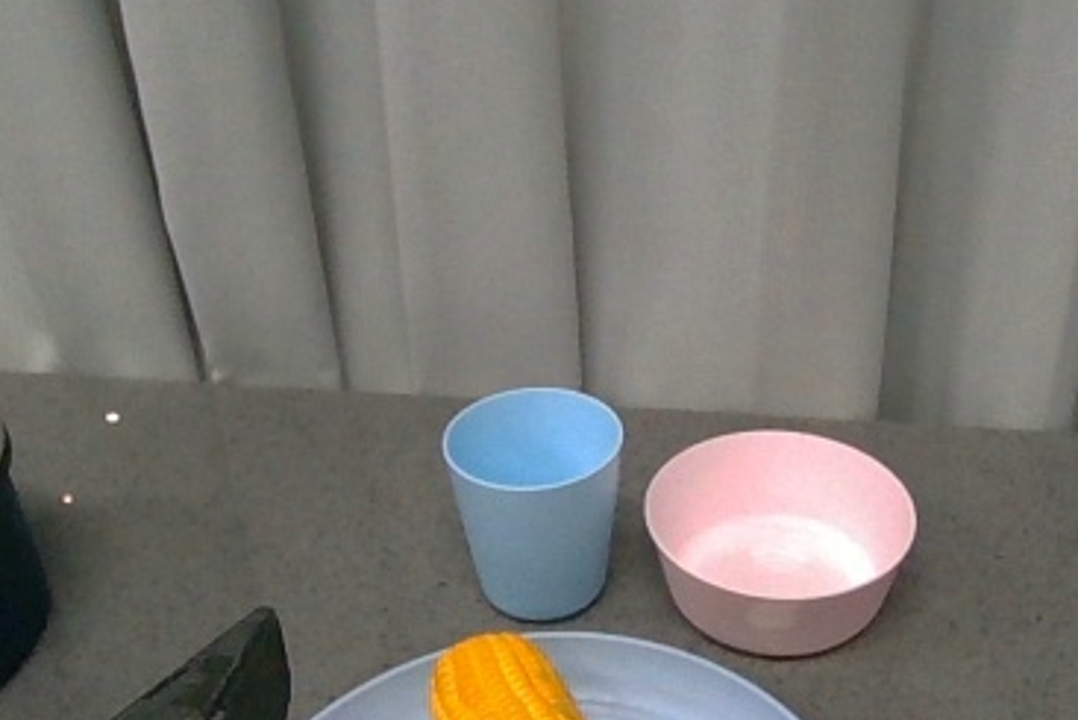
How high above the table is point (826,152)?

About 0.159 m.

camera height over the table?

About 0.362 m.

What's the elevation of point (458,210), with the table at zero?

About 0.124 m.

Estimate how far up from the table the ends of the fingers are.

About 0.292 m.

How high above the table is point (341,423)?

About 0.000 m.

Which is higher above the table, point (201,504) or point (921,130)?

Point (921,130).

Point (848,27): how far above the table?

About 0.221 m.

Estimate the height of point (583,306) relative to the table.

About 0.057 m.

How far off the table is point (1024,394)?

About 0.016 m.

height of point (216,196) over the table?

About 0.130 m.

